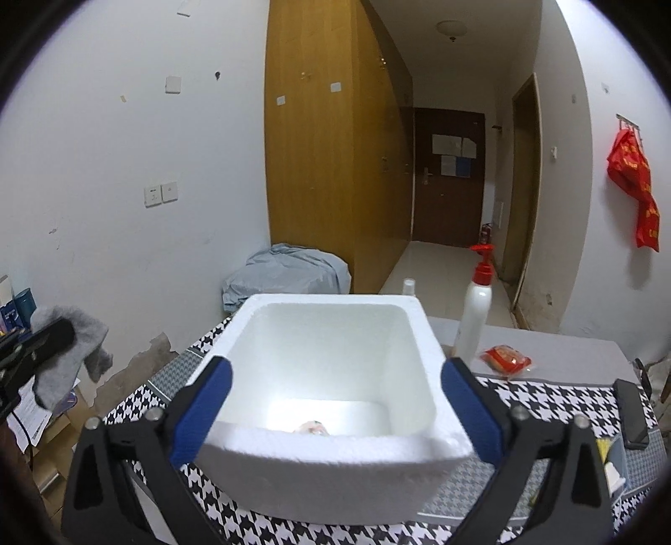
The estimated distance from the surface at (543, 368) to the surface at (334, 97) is 1477 mm.
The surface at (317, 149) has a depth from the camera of 1303 mm.
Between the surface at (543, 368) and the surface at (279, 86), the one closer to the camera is the surface at (543, 368).
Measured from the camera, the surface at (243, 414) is 202 mm away.
